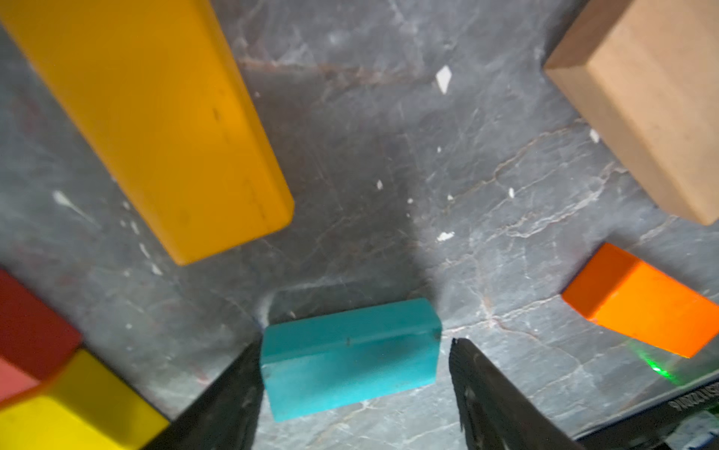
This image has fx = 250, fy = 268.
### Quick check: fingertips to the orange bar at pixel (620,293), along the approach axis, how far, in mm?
To be level with the orange bar at pixel (620,293), the gripper must still advance 12 mm.

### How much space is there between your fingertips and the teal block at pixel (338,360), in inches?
The gap from the gripper tips to the teal block at pixel (338,360) is around 0.7 in.

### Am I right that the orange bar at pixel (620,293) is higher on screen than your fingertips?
Yes.

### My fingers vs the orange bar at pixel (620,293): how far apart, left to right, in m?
Seen from the wrist camera, the orange bar at pixel (620,293) is offset from the fingertips by 0.102 m to the right.

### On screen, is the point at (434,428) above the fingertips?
No.

